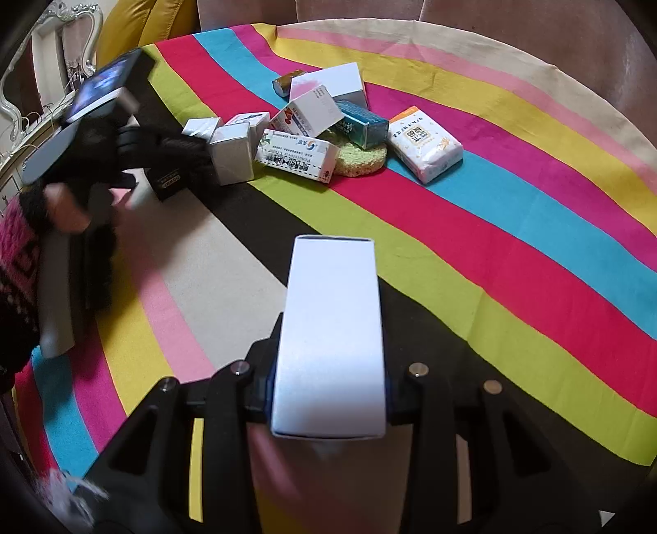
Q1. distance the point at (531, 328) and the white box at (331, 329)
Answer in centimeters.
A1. Approximately 12.6 centimetres

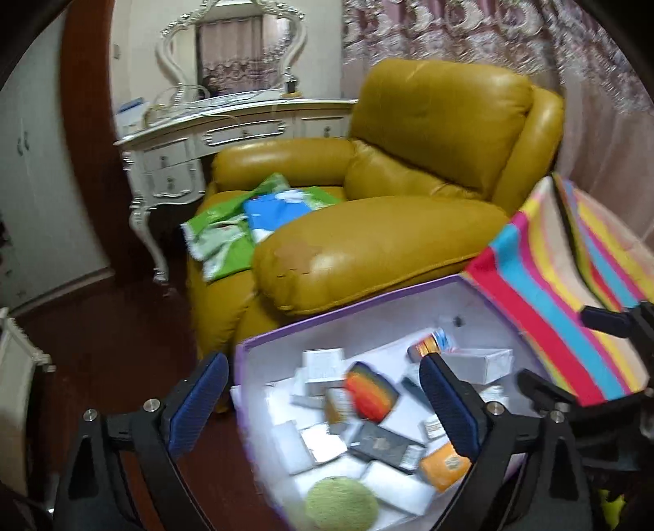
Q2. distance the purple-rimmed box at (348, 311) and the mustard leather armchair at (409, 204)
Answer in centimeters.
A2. Approximately 21.4 centimetres

